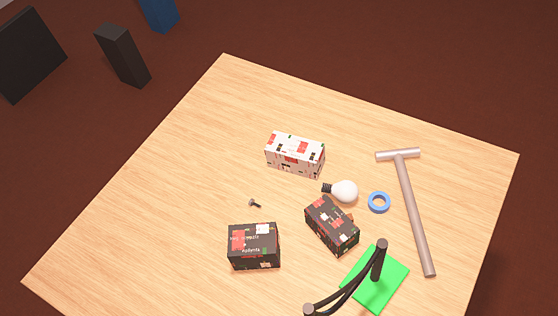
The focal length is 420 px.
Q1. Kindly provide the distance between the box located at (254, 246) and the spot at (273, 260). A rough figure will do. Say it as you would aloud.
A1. Six centimetres.

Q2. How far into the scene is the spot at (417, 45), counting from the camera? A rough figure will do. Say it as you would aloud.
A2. Two hundred fifty-two centimetres.

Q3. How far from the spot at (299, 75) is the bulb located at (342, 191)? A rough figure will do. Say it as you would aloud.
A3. One hundred fifty-nine centimetres.

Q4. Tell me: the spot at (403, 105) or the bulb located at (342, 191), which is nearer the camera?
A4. The bulb located at (342, 191).

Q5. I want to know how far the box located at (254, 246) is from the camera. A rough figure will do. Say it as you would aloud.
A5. Ninety-one centimetres.

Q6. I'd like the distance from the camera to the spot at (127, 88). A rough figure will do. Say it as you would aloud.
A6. Two hundred fifty-eight centimetres.

